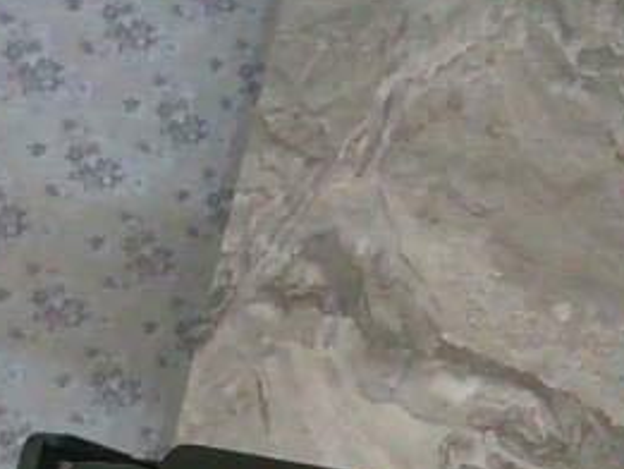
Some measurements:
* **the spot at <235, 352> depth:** 71.2 cm.
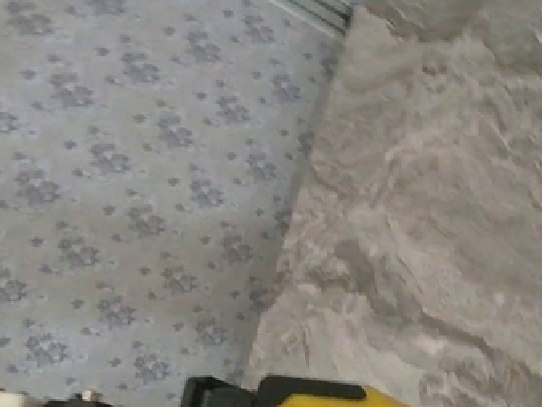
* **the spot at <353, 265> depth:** 67.4 cm.
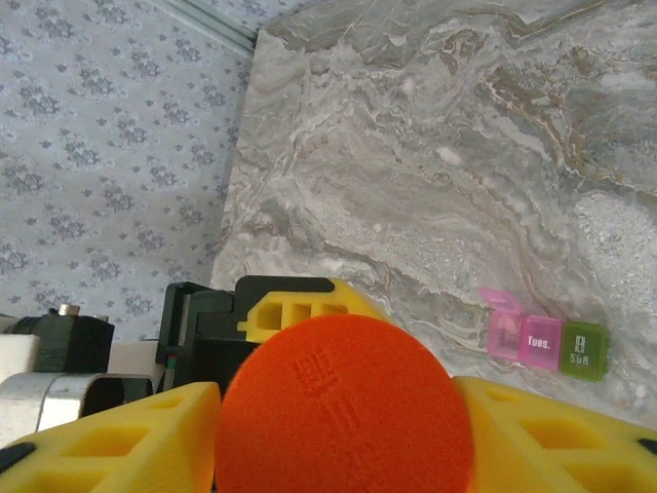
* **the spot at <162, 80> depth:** 69.7 cm.
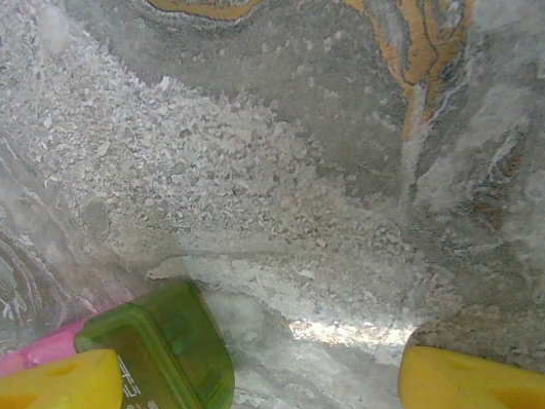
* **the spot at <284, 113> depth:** 8.8 cm.
